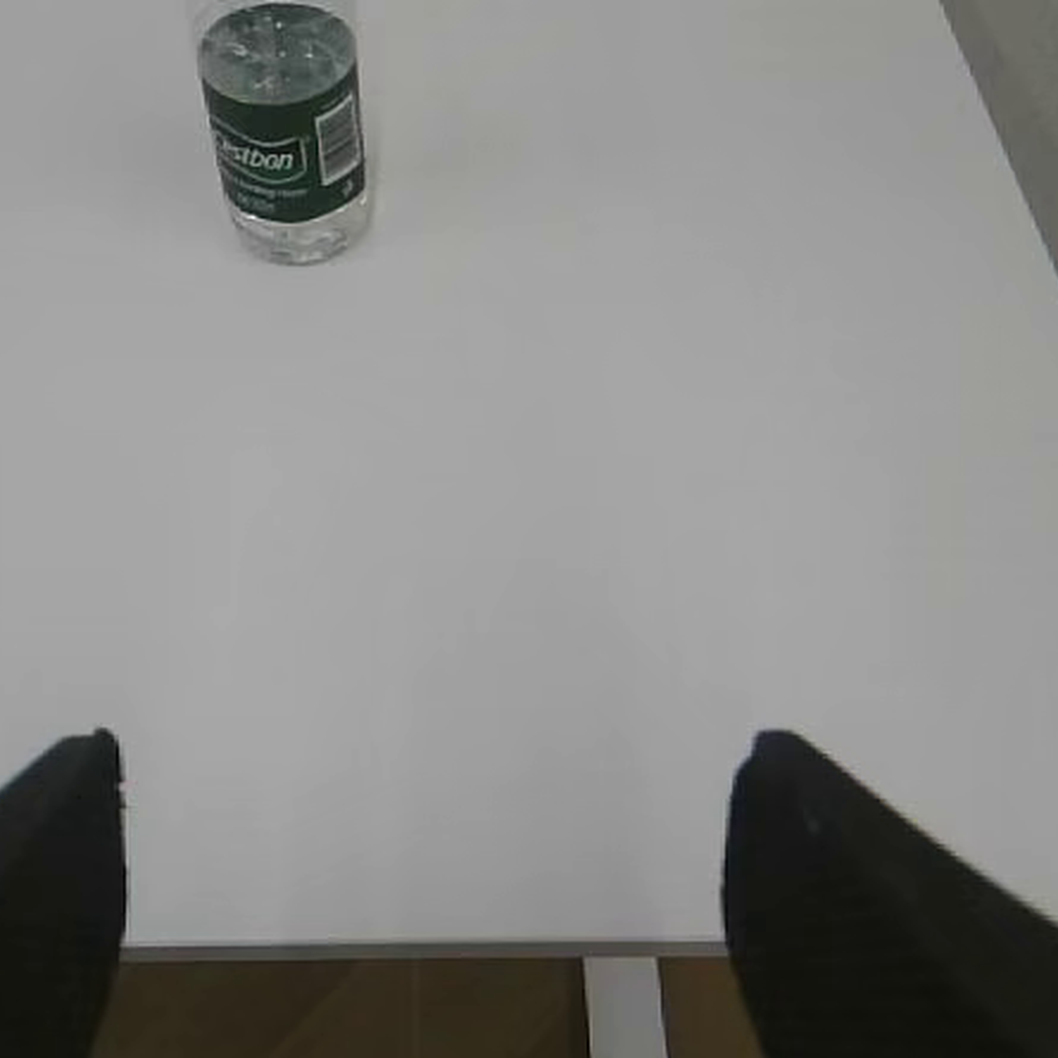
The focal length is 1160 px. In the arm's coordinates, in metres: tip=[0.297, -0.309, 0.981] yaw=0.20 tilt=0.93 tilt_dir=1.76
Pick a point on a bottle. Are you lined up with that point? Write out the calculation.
Bottle: pixel (284, 131)
Going straight down, the gripper lands at: (396, 1016)
Error right in the image ≈ -0.039 m
Error up in the image ≈ 0.287 m
Image right, in the arm's axes = (cos(yaw), sin(yaw)) = (cos(0.20), sin(0.20)) = (0.980, 0.199)
Image up, in the arm's axes = (-sin(yaw), cos(yaw)) = (-0.199, 0.980)
Move = error right * image right + error up * image up = -0.039 * (0.980, 0.199) + 0.287 * (-0.199, 0.980) = (-0.095, 0.273) m
Target = tip + move = (0.297, -0.309) + (-0.095, 0.273) = (0.202, -0.036) m
Length of the move = sqrt((-0.095)^2 + 0.273^2) = 0.289 m
Lined up (within 0.02 m)? 0.289 >= 0.02, so no
